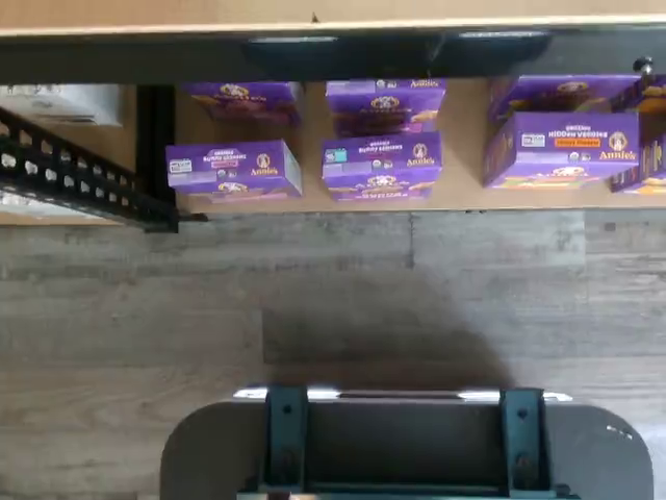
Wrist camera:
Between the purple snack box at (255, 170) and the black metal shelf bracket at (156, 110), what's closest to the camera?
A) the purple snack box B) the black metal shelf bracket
A) the purple snack box
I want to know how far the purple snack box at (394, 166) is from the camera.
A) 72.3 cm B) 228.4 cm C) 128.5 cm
A) 72.3 cm
